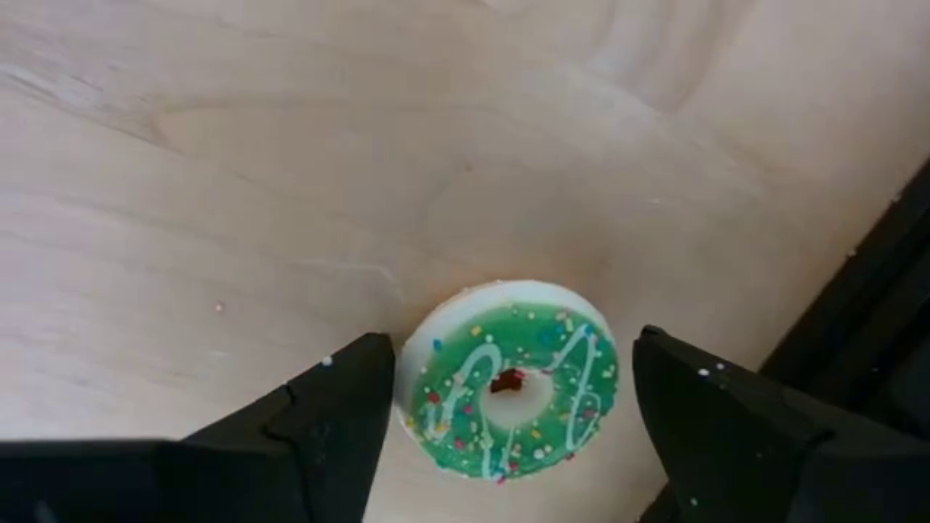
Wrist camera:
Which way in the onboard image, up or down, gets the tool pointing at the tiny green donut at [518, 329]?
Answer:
Up
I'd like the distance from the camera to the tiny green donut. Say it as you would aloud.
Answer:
Nine centimetres
